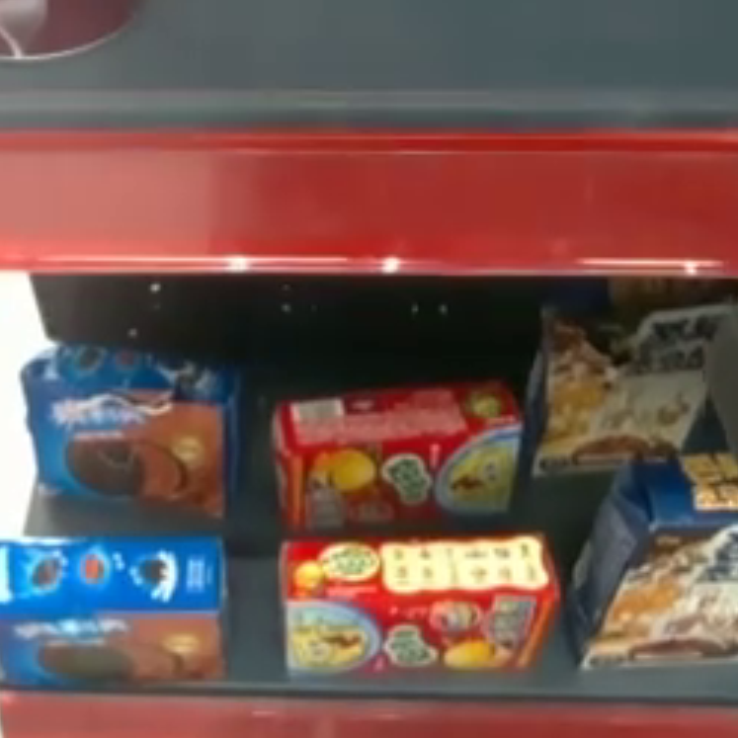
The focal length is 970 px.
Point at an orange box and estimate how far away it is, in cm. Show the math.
Location: (413, 603)
Edges: (286, 608), (558, 600)
Apparent size = sqrt((558 - 286)**2 + (608 - 600)**2) = 272 px
Physical size ~ 15.3 cm
Distance from the camera = focal length * physical size / apparent size = 970 * 15.3 / 272 = 54.6 cm
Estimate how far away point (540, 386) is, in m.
0.637
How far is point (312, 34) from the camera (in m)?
0.306
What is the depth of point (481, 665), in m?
0.587
